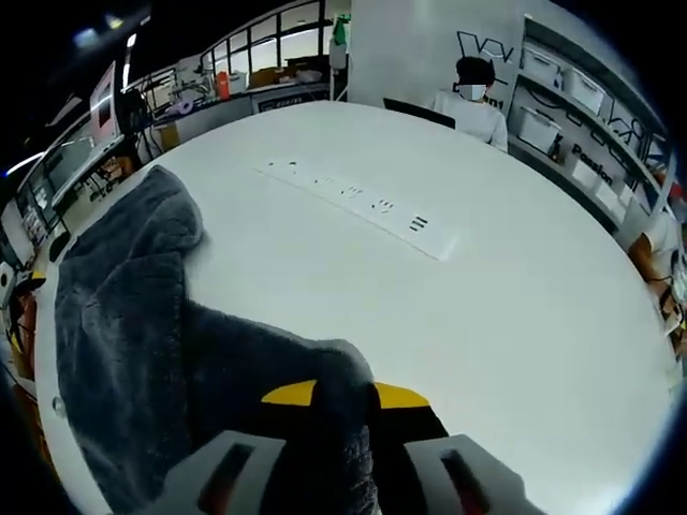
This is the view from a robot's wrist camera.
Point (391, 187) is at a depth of 266mm.
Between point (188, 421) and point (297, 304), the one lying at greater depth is point (297, 304).
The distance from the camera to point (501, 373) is 126mm.
